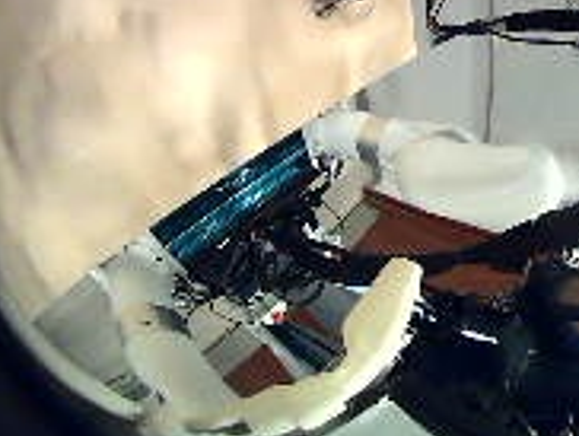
the spot at pixel [214, 109] camera depth	314 mm
the spot at pixel [192, 100] distance from lens	292 mm
farther object (the spot at pixel [208, 154] | the spot at pixel [453, 154])	the spot at pixel [208, 154]
